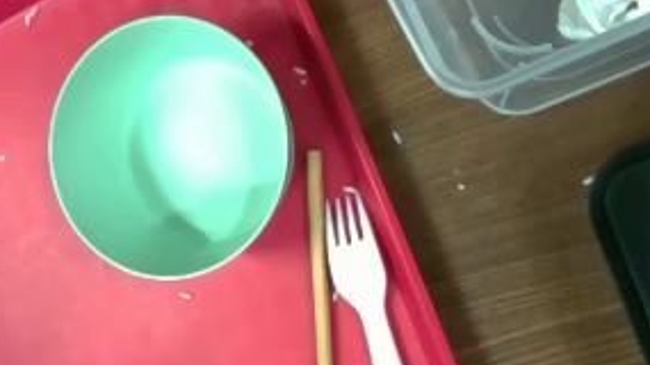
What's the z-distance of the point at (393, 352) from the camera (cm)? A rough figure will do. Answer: The depth is 35 centimetres.
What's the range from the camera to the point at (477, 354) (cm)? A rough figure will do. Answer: 35 centimetres.
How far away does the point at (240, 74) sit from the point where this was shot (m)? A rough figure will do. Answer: It's 0.36 metres away.
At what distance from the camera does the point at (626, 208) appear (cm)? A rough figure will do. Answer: Roughly 33 centimetres.
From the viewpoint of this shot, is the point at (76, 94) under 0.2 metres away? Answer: No.
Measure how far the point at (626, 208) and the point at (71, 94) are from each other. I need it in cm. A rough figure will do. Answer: Estimated: 26 centimetres.
